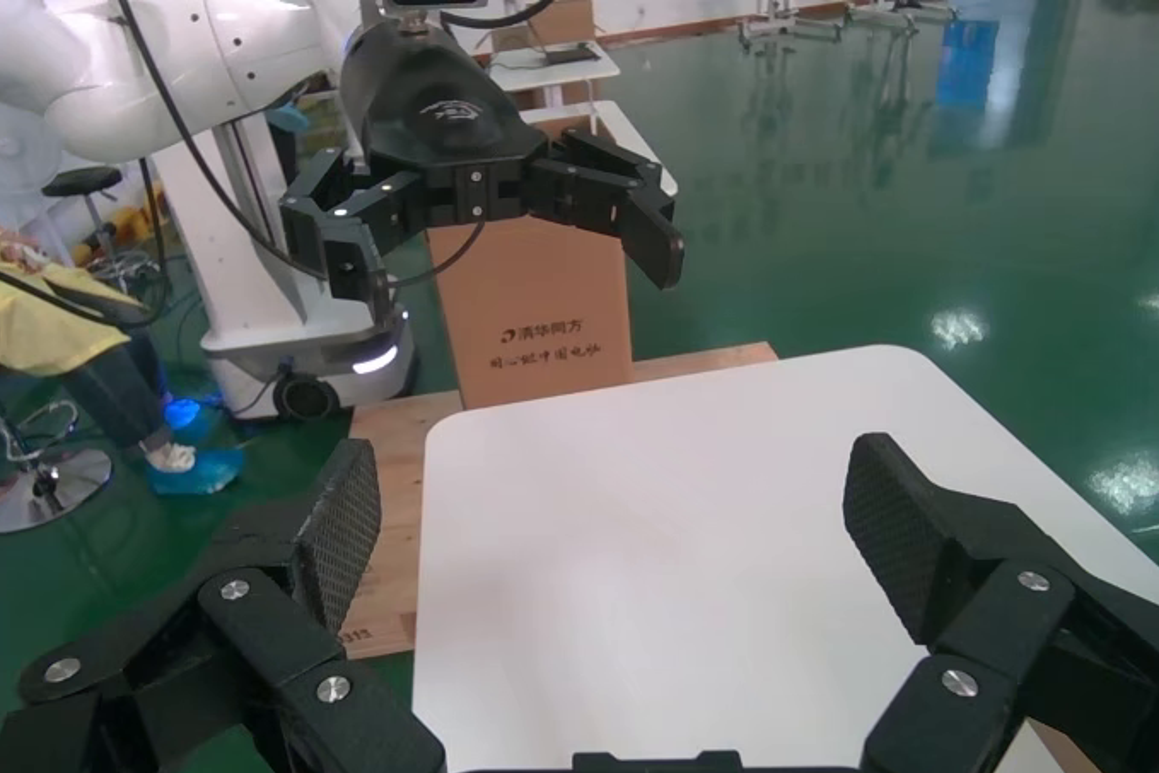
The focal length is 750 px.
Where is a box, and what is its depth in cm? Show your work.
Position in the image: (533, 290)
Edge pixels: (445, 322), (626, 292)
Span in the image = √((626 - 445)² + (322 - 292)²) = 183 px
Real span ≈ 36.8 cm
Depth = focal length × real span / span in the image = 750 × 36.8 / 183 = 150.8 cm
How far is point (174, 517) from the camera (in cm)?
202.9
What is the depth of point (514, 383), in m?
1.607
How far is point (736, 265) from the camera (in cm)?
251.1
